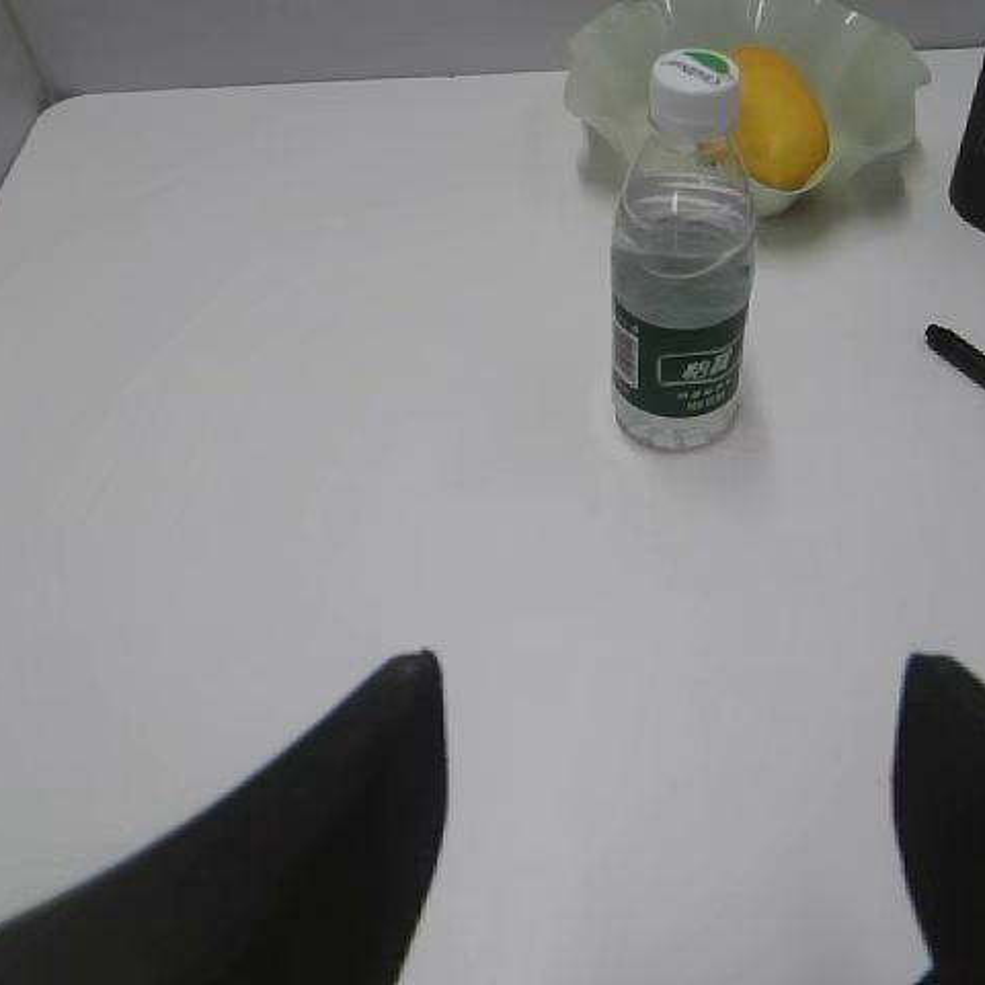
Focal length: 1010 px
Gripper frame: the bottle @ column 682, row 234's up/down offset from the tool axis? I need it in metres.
Up by 0.018 meters
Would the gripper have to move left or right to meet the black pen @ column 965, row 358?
Right
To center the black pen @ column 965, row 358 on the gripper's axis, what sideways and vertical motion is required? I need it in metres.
Right by 0.152 meters and down by 0.057 meters
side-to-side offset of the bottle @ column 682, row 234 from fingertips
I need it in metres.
Right by 0.010 meters
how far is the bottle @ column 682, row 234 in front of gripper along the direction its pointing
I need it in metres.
0.282 meters
